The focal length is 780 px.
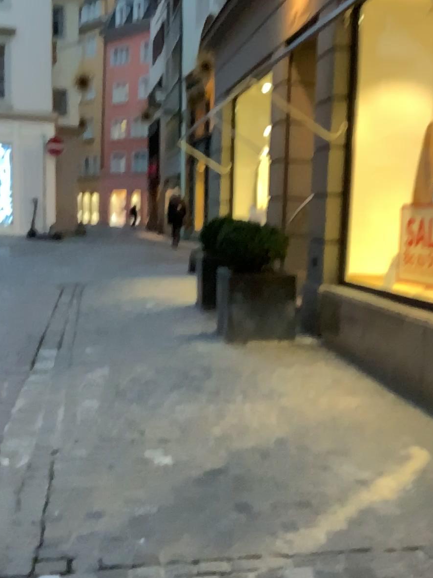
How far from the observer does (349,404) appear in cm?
471

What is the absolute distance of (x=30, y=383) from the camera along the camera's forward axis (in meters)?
5.01

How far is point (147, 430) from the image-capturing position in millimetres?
4174

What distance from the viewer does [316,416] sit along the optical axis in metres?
4.47

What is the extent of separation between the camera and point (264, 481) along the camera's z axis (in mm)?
3440

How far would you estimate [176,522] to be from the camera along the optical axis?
9.86 feet

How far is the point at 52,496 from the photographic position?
128 inches

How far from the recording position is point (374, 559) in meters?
2.68
